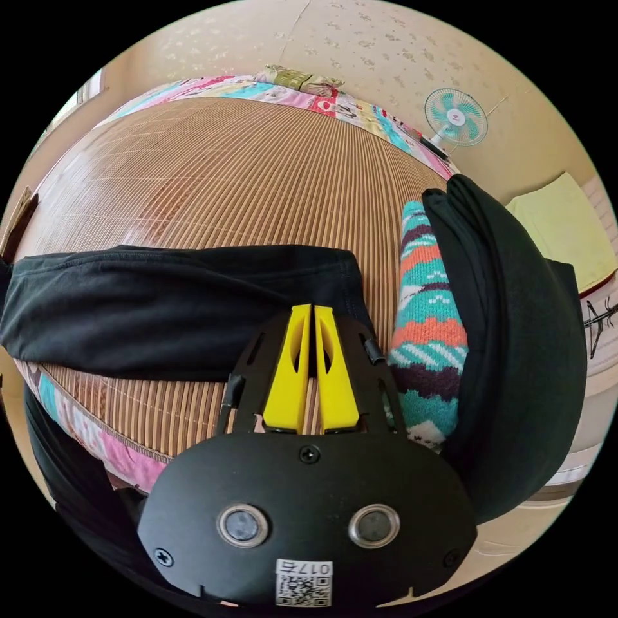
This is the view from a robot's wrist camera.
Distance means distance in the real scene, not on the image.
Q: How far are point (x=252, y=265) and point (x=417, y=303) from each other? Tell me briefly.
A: Just about 16.1 cm.
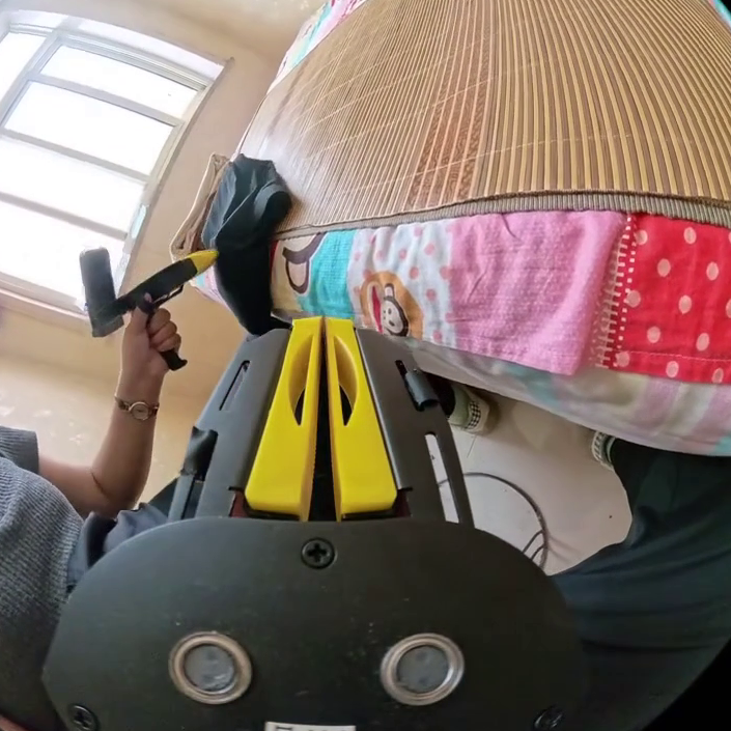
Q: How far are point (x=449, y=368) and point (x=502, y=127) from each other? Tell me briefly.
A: Just about 19.3 cm.
